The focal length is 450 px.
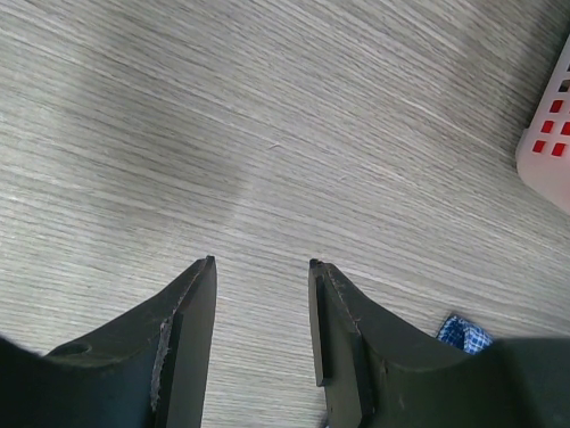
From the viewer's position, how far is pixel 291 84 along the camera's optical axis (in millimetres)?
194

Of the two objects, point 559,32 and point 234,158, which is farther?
point 559,32

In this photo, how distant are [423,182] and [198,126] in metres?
0.123

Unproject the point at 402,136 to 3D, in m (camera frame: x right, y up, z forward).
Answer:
(0.058, 0.039, 0.223)

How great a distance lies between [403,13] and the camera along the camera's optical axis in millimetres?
204

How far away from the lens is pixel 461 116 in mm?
233

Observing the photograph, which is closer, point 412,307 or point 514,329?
point 412,307

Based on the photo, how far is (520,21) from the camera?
22.9 centimetres

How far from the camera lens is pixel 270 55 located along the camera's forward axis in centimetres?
18.7

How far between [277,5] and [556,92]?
15.0 centimetres

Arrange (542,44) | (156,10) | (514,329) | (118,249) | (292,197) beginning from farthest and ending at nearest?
(514,329)
(542,44)
(292,197)
(118,249)
(156,10)

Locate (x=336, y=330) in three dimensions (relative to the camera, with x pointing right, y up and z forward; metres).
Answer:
(0.012, -0.027, 0.102)

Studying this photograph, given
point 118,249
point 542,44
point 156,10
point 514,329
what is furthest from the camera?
point 514,329

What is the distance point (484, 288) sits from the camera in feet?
0.920

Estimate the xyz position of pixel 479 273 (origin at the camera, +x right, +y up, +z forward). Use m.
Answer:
(0.119, -0.037, 0.275)

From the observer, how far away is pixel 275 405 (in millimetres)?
246

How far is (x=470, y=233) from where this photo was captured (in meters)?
0.262

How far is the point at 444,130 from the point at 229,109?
0.376ft

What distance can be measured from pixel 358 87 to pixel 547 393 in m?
0.189

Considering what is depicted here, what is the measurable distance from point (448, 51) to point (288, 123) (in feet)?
0.294

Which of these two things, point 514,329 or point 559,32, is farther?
point 514,329

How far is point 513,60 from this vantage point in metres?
0.235
